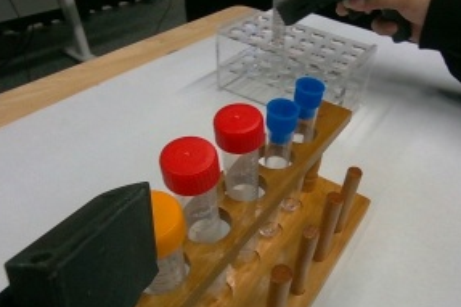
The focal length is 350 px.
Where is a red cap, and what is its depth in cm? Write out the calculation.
Position in the image: (188, 156)
Endpoints: (184, 137), (195, 195)
Span in pixels = sqrt((195 - 184)^2 + (195 - 137)^2) = 59 px
Actual span: about 2.2 cm
Distance = focal length * actual span / span in pixels = 350 * 2.2 / 59 = 13.1 cm
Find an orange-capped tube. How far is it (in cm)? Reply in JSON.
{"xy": [167, 209], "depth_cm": 11.3}
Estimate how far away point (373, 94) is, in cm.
43.9
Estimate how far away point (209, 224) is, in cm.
14.5
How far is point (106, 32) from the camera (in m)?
1.997
